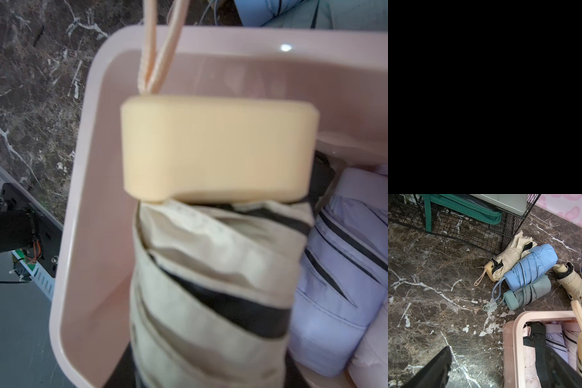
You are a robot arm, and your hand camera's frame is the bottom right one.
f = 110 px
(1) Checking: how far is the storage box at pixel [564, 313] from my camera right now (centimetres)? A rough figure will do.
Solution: roughly 19 cm
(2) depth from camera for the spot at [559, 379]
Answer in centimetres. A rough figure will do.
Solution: roughly 7 cm
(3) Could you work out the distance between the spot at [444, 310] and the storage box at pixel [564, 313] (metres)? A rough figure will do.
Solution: roughly 0.27 m
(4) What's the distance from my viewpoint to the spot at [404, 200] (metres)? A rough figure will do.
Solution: roughly 0.33 m
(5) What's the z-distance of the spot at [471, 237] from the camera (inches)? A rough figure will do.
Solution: roughly 14 in
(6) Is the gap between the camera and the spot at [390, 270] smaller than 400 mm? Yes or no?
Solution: yes
